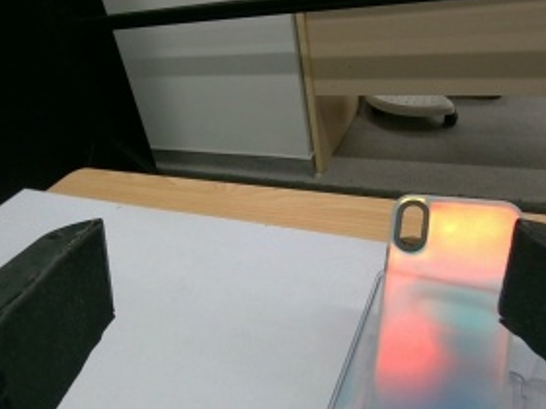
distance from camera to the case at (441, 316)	24.8 cm.
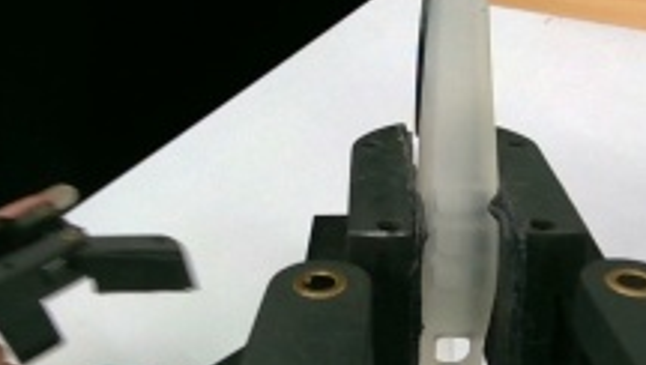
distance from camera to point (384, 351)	8.3 cm.
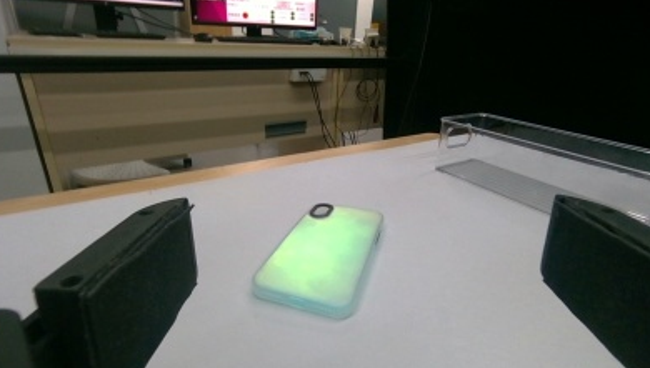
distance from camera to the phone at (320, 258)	27.8 cm.
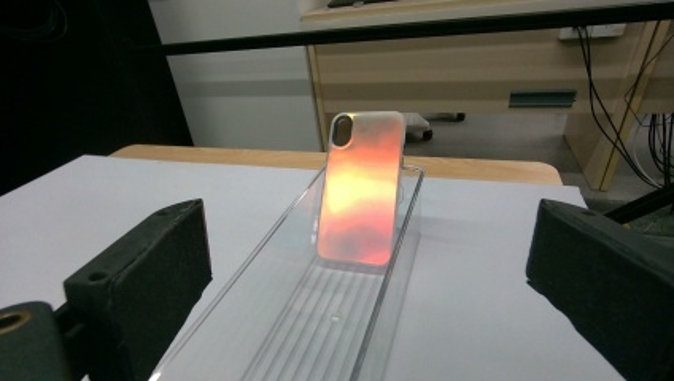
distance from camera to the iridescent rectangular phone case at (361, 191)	32.4 cm.
